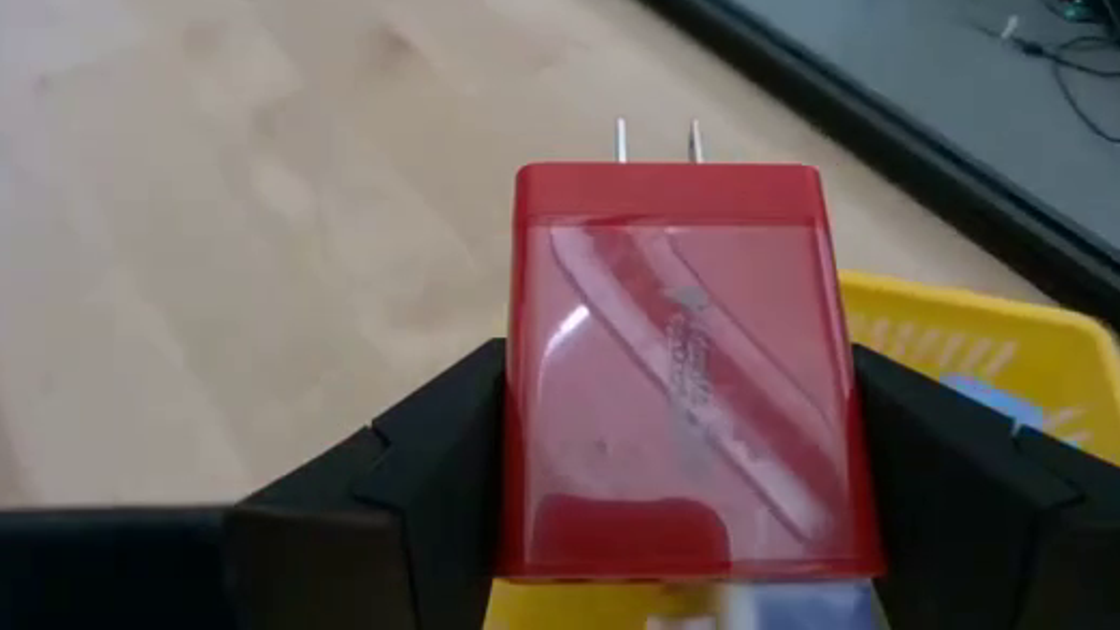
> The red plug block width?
42 millimetres
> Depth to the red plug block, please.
79 millimetres
